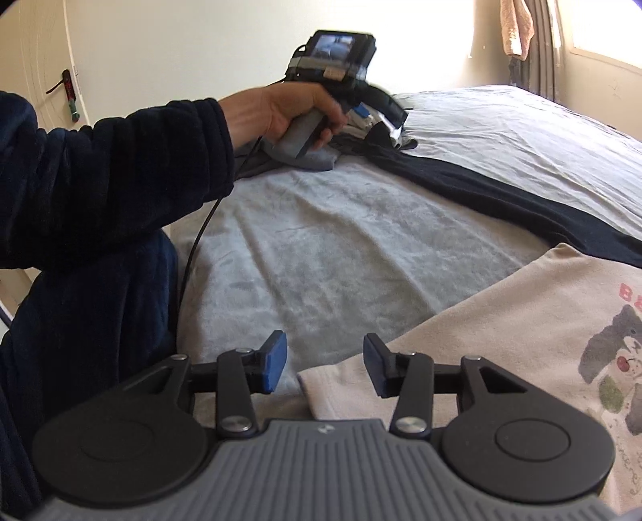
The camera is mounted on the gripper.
**How far is the dark navy garment at (501, 192) from where the picture was taken? Answer in a sentence.**
The estimated depth of the dark navy garment at (501, 192) from the camera is 33.2 cm.

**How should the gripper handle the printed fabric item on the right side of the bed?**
It should pinch a loose edge of the fabric gently and lift it slowly to avoid pulling or snagging it.

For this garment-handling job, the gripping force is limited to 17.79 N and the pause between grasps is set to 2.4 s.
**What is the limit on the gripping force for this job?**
The gripping force is limited to 17.79 N.

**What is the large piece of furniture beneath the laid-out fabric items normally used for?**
Sleeping or resting.

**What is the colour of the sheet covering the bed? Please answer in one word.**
Grey

